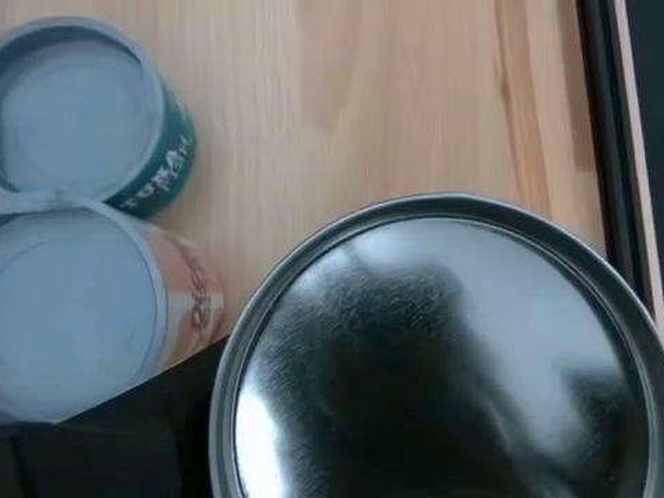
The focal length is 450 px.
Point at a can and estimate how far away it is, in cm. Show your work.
Location: (444, 352)
Edge pixels: (226, 345), (660, 345)
Size in pixels = 660 - 226 = 434 px
Actual size: about 6.4 cm
Distance = focal length * actual size / size in pixels = 450 * 6.4 / 434 = 6.6 cm
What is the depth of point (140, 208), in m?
0.16
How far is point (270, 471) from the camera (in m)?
0.06
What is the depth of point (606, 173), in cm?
33.2
